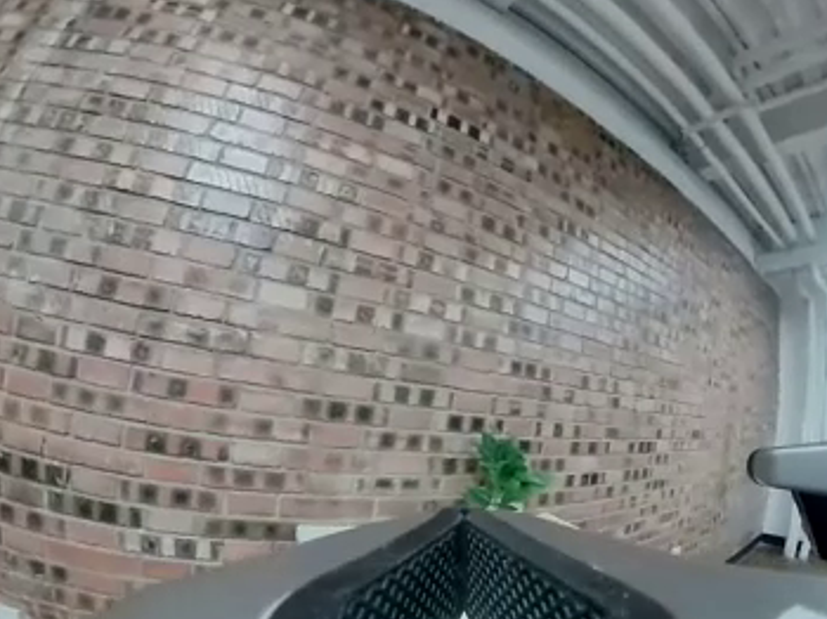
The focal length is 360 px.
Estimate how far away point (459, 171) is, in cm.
101.3
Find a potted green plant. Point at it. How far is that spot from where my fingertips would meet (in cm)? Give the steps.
Where the fingertips would meet: pixel (480, 508), depth ≈ 11.0 cm
Potted green plant: pixel (506, 480), depth ≈ 87.7 cm
Forward = object depth − fingertip depth = 87.7 − 11.0 = 76.7 cm
Right of the fingertips ≈ 12.2 cm
Down from the fingertips ≈ 29.6 cm
Total distance = √(forward² + right² + down²) = √(76.7² + 12.2² + 29.6²) = 83.1 cm
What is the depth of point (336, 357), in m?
0.82
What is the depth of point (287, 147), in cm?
77.0
